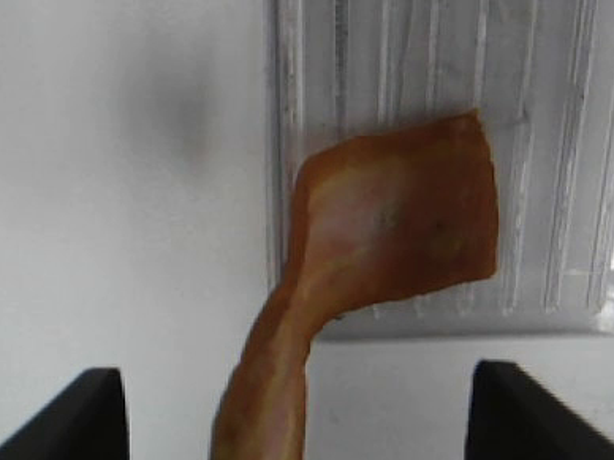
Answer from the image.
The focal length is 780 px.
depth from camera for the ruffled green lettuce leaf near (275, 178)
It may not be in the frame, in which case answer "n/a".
n/a
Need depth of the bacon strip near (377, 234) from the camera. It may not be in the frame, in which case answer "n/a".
Around 18.9 centimeters.
